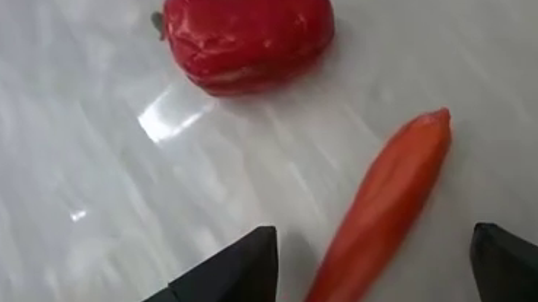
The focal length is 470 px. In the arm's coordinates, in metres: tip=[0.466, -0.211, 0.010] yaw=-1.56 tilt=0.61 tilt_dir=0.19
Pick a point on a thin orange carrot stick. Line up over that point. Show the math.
Thin orange carrot stick: pixel (376, 221)
Going straight down, the gripper lands at: (381, 255)
Gap right in the picture: about 0.000 m
Gap up in the picture: about 0.007 m
Picture right, in the arm's axes = (cos(yaw), sin(yaw)) = (cos(-1.56), sin(-1.56)) = (0.011, -1.000)
Picture up, in the arm's axes = (-sin(yaw), cos(yaw)) = (1.000, 0.011)
Move = gap right * picture right + gap up * picture up = 0.000 * (0.011, -1.000) + 0.007 * (1.000, 0.011) = (0.007, 0.000) m
Target = tip + move = (0.466, -0.211) + (0.007, 0.000) = (0.473, -0.211) m
Length of the move = sqrt(0.007^2 + 0.000^2) = 0.007 m
Lined up before moving (within 0.02 m)? 0.007 < 0.02, so yes
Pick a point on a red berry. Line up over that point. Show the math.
Red berry: pixel (245, 29)
Going straight down, the gripper lands at: (381, 255)
Gap right in the picture: about -0.027 m
Gap up in the picture: about 0.047 m
Picture right, in the arm's axes = (cos(yaw), sin(yaw)) = (cos(-1.56), sin(-1.56)) = (0.011, -1.000)
Picture up, in the arm's axes = (-sin(yaw), cos(yaw)) = (1.000, 0.011)
Move = gap right * picture right + gap up * picture up = -0.027 * (0.011, -1.000) + 0.047 * (1.000, 0.011) = (0.047, 0.028) m
Target = tip + move = (0.466, -0.211) + (0.047, 0.028) = (0.513, -0.183) m
Length of the move = sqrt(0.047^2 + 0.028^2) = 0.055 m
Lined up before moving (within 0.02 m)? 0.055 >= 0.02, so no
